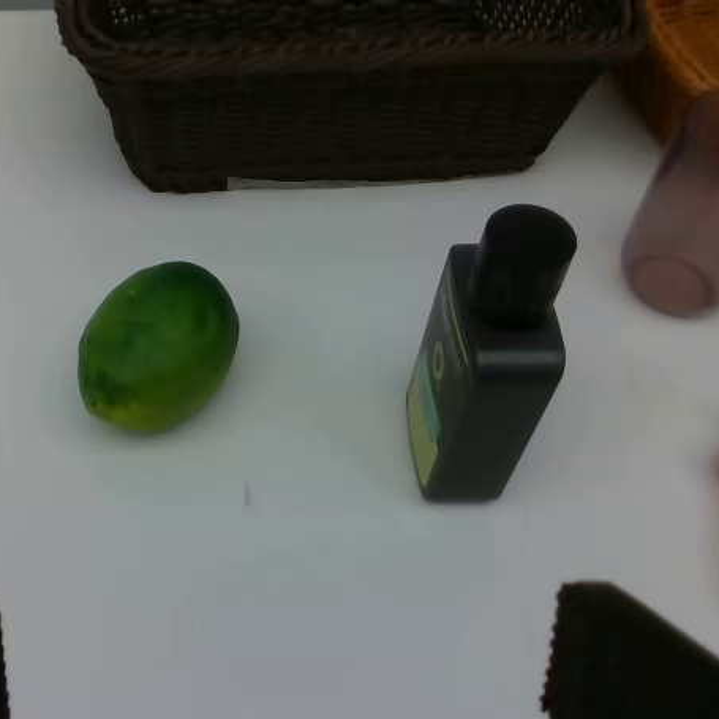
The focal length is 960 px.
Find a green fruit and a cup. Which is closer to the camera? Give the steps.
Green fruit: pixel (160, 346), depth ~ 39.2 cm
Cup: pixel (689, 229), depth ~ 45.9 cm
Depths: 39.2 < 45.9
Closer: green fruit
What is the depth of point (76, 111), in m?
0.57
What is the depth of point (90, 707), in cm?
36.9
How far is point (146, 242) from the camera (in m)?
0.51
